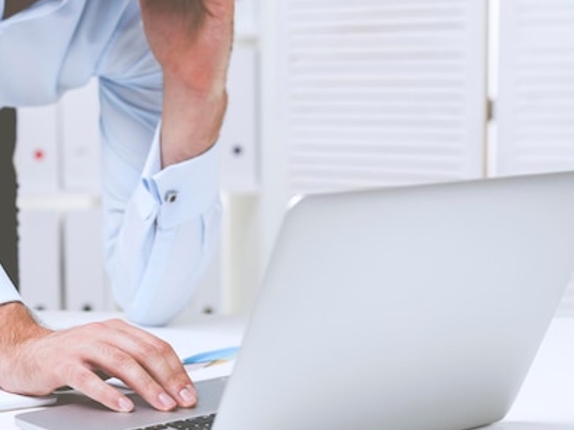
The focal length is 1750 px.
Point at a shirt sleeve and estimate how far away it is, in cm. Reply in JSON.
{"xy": [152, 193], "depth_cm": 183.7}
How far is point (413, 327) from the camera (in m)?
1.269
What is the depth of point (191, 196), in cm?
184.6
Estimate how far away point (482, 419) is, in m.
1.388
